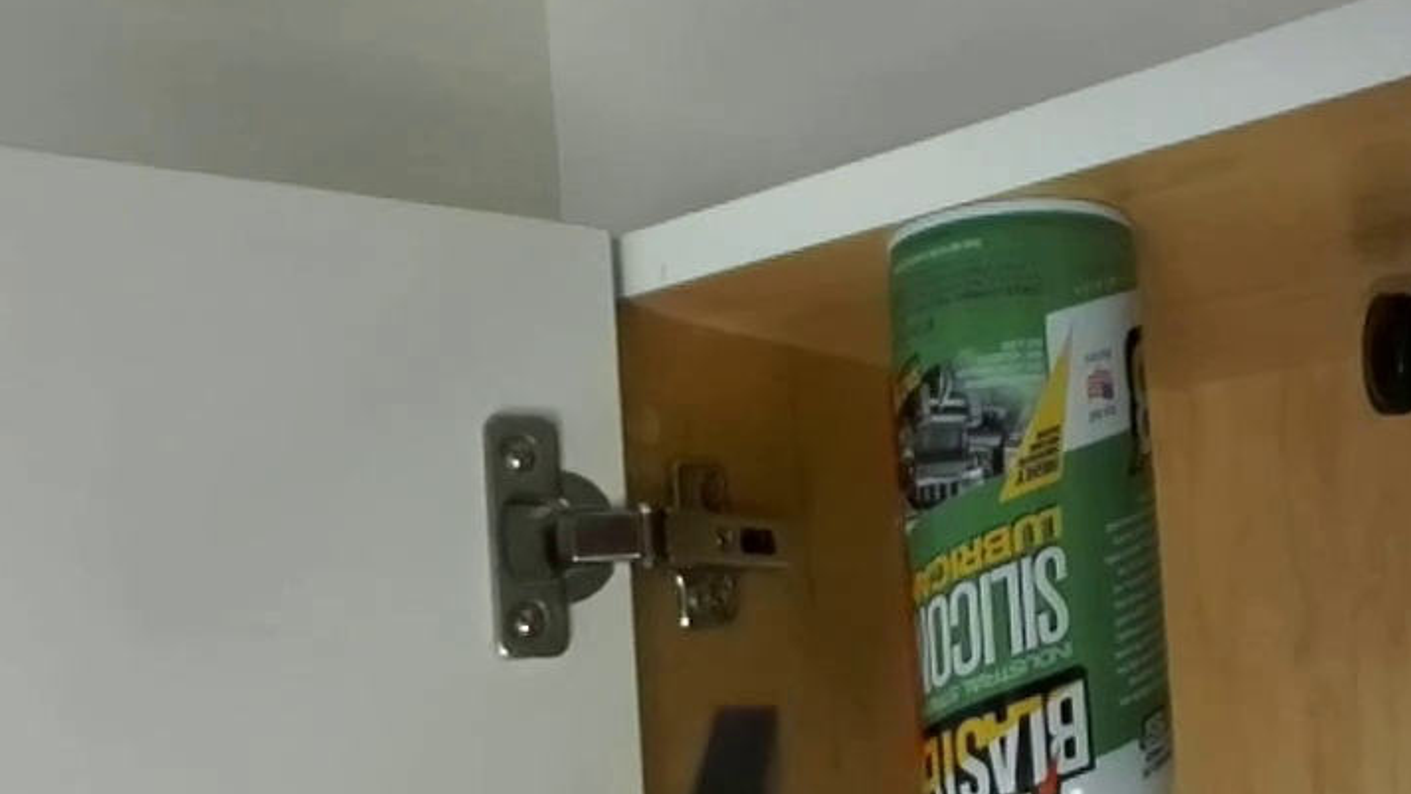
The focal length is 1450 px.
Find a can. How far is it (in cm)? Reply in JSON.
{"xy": [1034, 553], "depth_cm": 35.3}
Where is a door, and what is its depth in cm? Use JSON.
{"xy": [113, 634], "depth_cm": 33.1}
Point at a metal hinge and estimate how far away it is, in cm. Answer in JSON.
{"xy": [545, 537], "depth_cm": 40.0}
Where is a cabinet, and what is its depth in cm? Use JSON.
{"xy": [1340, 735], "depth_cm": 59.2}
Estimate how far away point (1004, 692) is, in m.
0.35
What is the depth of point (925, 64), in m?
0.70
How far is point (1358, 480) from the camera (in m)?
0.58
